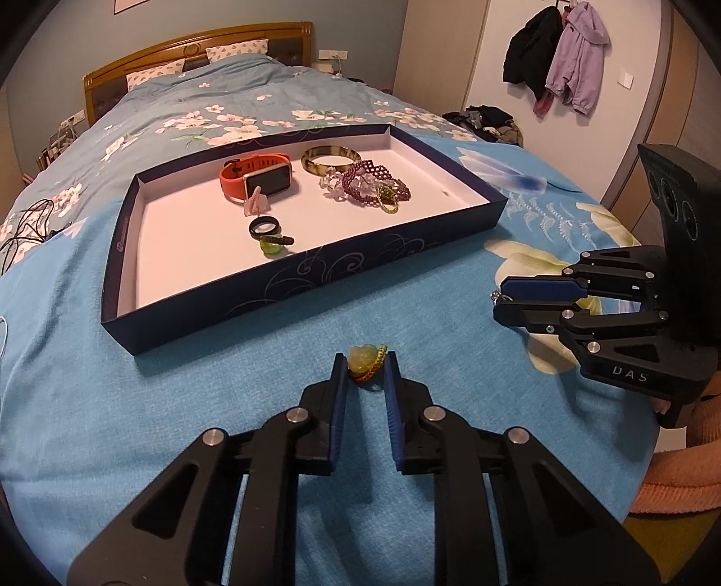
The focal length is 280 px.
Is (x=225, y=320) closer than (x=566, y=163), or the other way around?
(x=225, y=320)

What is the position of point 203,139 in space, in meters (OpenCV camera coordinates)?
(-0.306, -0.288, 0.404)

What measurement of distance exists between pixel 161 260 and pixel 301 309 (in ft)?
0.373

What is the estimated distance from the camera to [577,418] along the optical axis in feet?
0.392

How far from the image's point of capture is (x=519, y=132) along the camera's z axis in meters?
1.310

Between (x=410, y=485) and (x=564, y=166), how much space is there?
68.39 inches

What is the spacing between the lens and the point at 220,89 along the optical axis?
0.971 meters

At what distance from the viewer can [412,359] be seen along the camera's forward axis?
0.457 feet

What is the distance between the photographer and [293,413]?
79 millimetres

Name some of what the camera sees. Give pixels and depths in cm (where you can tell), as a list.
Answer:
- bangle (330, 158)
- dark blue tray (288, 275): 13.9 cm
- orange watch (254, 178): 19.3 cm
- green-stone ring (366, 360)

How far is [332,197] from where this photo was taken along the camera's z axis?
0.737ft

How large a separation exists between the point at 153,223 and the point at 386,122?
693 millimetres

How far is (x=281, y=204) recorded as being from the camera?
8.26 inches

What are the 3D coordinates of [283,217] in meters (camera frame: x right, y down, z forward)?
(-0.061, -0.055, 0.200)

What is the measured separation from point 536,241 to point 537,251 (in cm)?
1.8

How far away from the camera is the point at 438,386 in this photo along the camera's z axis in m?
0.130

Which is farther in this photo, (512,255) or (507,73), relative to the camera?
(507,73)

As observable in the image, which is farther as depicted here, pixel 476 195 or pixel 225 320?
pixel 476 195
